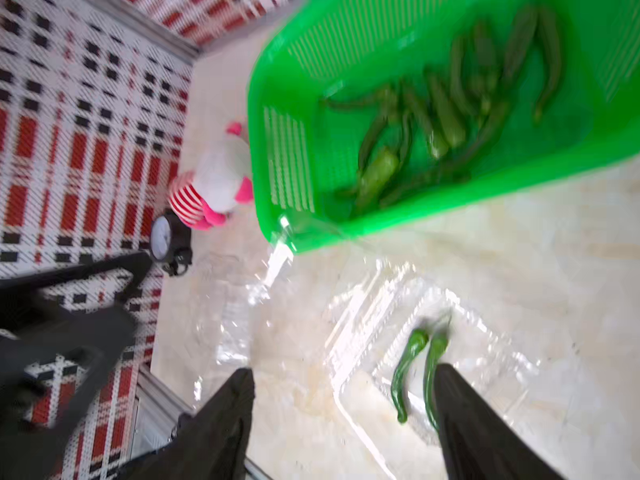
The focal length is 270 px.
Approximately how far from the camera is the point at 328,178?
1.333ft

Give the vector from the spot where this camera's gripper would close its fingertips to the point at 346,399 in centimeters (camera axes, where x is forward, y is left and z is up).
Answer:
(26.0, -2.9, -14.6)

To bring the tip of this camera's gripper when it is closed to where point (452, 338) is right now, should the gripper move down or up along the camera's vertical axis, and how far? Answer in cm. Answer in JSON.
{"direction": "down", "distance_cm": 5.1}

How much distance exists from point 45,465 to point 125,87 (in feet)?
2.43

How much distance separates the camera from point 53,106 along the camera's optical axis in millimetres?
550

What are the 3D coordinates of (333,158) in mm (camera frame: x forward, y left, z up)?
(405, -22, 115)

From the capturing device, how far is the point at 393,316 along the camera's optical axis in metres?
0.33

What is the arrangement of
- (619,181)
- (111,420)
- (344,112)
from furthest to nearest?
(111,420) → (344,112) → (619,181)

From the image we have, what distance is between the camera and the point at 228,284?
0.53m

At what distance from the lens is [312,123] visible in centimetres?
43.5

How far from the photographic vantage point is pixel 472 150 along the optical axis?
0.28 m

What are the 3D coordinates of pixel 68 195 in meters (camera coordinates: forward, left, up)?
(0.581, 0.507, 0.084)

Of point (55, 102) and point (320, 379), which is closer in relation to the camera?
point (320, 379)

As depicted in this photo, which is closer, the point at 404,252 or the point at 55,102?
the point at 404,252

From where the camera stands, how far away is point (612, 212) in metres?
0.22

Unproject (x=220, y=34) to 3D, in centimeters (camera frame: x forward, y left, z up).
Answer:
(62.3, 22.3, 43.5)

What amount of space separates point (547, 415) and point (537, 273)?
0.12 meters

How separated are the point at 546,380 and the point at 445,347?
0.290 feet

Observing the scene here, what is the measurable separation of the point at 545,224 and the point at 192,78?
813mm

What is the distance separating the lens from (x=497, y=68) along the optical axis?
0.27m

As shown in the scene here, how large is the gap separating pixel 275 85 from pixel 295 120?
53 mm

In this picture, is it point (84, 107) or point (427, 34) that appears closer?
point (427, 34)

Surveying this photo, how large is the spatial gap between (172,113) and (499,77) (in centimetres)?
72.8

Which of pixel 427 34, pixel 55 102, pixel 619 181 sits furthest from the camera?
pixel 55 102

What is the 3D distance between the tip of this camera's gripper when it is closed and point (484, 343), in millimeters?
242

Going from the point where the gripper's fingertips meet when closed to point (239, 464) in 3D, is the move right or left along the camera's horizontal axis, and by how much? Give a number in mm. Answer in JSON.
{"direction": "left", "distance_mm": 33}

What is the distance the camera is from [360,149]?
361 millimetres
